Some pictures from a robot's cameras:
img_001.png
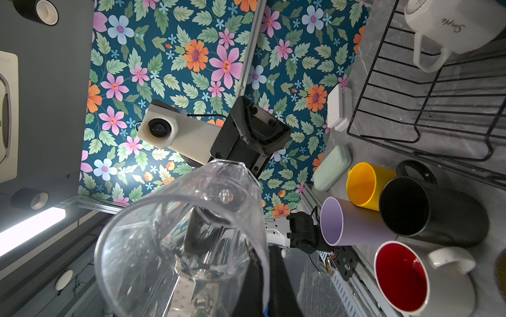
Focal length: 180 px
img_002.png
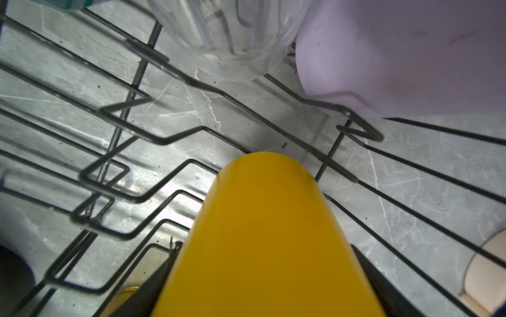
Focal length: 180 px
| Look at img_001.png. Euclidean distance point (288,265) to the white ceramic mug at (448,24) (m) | 0.819 |
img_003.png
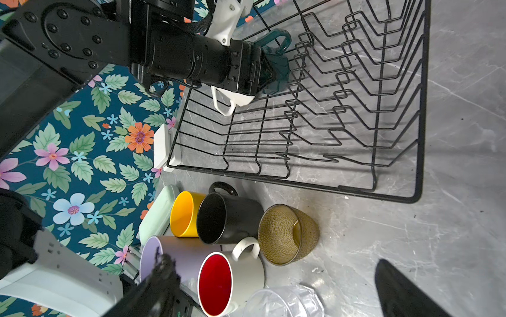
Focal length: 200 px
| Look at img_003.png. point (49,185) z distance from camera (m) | 0.623 |
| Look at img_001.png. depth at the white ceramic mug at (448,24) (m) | 0.244 |
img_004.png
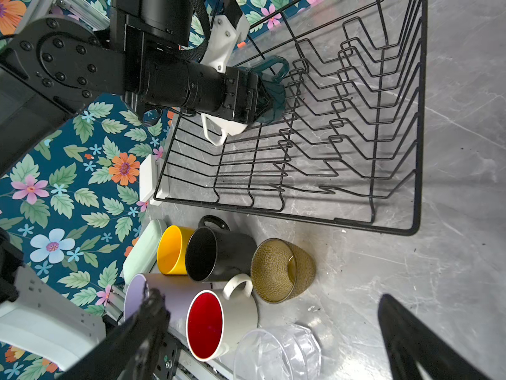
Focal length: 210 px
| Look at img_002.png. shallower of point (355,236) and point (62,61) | point (62,61) |
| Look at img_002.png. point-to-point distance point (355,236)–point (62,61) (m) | 0.290 |
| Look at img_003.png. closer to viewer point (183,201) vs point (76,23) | point (76,23) |
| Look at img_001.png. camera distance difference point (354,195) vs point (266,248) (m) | 0.282 |
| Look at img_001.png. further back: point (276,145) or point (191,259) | point (276,145) |
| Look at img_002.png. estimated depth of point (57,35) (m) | 0.120 |
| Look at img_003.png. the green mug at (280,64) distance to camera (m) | 0.352 |
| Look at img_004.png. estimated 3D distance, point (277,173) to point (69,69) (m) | 0.303 |
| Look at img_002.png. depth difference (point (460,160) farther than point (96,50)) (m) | 0.064 |
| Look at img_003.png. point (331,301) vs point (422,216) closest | point (422,216) |
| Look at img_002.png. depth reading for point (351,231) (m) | 0.192 |
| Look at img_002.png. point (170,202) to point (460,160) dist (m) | 0.298 |
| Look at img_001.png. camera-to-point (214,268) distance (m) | 0.124 |
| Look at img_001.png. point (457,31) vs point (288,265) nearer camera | point (457,31) |
